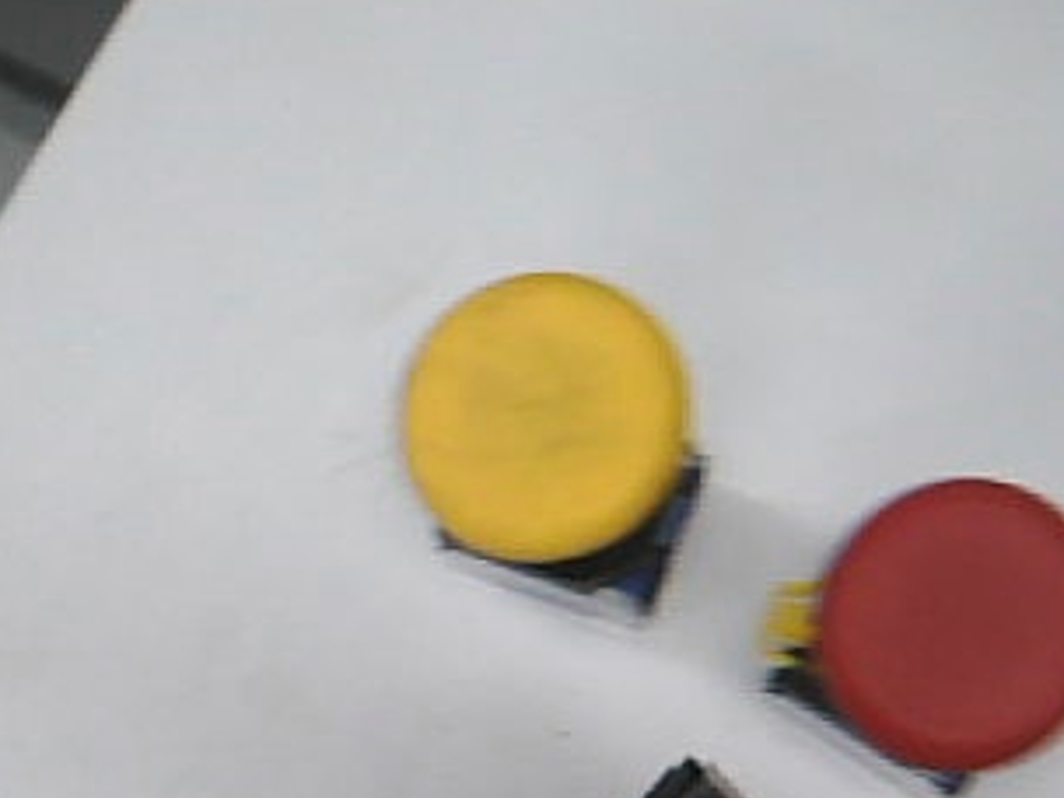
To pick up the yellow button at x=544, y=386, how wide is it across? Use m. Digits only.
Answer:
0.036
The yellow button at x=544, y=386 to the red button at x=964, y=600, how far? Use m. Digits only.
Answer:
0.060
